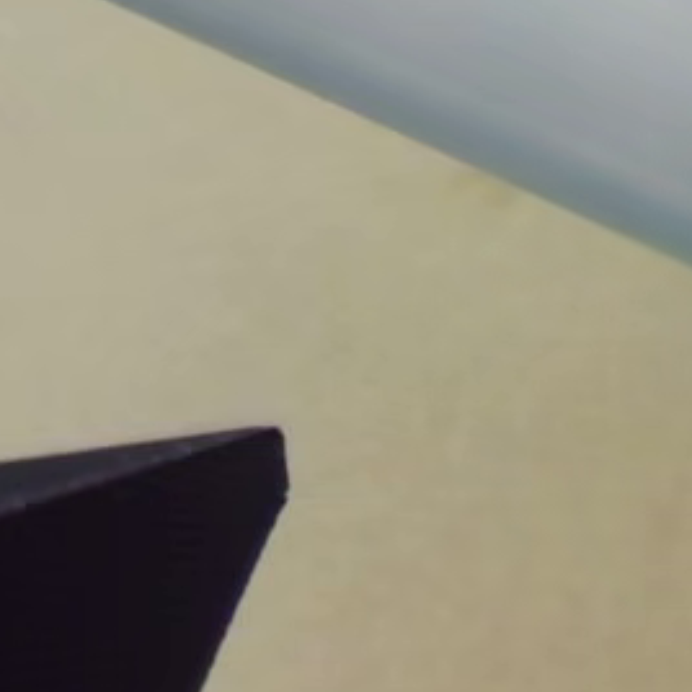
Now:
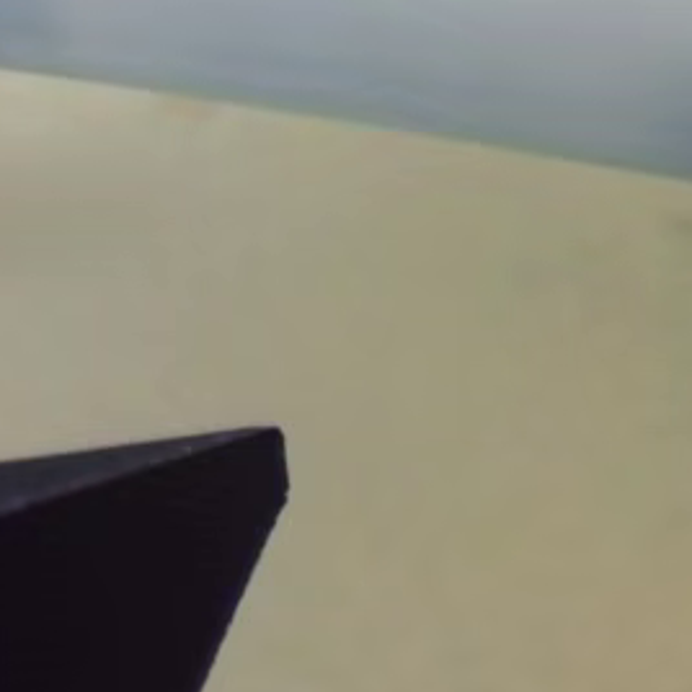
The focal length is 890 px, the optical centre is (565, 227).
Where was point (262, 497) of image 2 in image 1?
on the gripper
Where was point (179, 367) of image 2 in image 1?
[449, 516]
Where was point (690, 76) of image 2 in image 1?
out of view
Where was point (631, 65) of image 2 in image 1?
out of view
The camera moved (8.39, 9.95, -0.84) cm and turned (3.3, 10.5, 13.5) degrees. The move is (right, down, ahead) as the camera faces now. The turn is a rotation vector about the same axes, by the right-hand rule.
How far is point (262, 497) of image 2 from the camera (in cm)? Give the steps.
Same point in image 1: it moves with the camera, so can't triangulate
Depth by eye: about 9.8 cm
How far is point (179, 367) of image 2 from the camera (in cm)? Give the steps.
Same point in image 1: (449, 516)
Lens distortion: too large to triangulate
Depth by eye: about 35.2 cm
